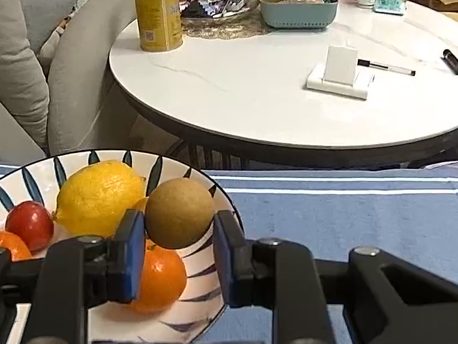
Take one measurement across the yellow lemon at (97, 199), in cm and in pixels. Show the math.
Actual size: about 5.6 cm
Edge pixels: (65, 231), (130, 167)
Apparent size = sqrt((130 - 65)^2 + (231 - 167)^2) = 91 px
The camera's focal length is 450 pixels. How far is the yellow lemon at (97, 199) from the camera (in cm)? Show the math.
Distance = focal length * actual size / apparent size = 450 * 5.6 / 91 = 27.7 cm
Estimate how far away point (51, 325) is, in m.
0.06
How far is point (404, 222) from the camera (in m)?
0.26
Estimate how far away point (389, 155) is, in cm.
53.5
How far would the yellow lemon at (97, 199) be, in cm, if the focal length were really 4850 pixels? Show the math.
Distance = focal length * actual size / apparent size = 4850 * 5.6 / 91 = 298.5 cm
